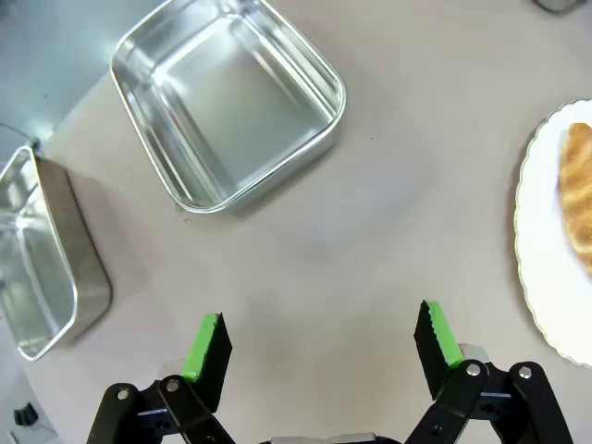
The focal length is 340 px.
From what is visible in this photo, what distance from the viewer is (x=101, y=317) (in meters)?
0.267

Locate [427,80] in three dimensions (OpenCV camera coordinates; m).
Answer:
(0.102, -0.114, 0.232)

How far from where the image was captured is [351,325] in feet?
0.752

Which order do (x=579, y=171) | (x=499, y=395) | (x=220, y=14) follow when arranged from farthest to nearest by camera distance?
1. (x=220, y=14)
2. (x=579, y=171)
3. (x=499, y=395)

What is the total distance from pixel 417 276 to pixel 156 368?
22.4cm

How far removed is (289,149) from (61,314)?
0.281 m

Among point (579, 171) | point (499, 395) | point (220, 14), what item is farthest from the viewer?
point (220, 14)

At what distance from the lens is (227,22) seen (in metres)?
0.259

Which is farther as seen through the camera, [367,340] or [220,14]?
[220,14]

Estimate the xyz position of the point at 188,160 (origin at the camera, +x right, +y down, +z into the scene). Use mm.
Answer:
(-84, -52, 250)

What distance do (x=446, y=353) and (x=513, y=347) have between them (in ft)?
0.530

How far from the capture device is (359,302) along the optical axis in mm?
229

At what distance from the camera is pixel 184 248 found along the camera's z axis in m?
0.257

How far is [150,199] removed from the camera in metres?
0.266

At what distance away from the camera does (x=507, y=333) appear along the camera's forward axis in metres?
0.206

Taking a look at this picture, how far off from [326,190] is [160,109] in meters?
0.156

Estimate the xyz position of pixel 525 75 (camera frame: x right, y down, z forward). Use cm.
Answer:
(19.4, -12.8, 21.6)

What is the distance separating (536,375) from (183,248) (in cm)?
24.5

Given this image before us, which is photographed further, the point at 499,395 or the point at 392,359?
the point at 392,359

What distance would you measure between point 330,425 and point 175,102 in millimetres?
294

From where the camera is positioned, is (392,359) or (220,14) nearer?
(392,359)

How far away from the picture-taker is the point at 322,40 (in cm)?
24.9

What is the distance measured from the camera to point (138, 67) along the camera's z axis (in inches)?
9.76
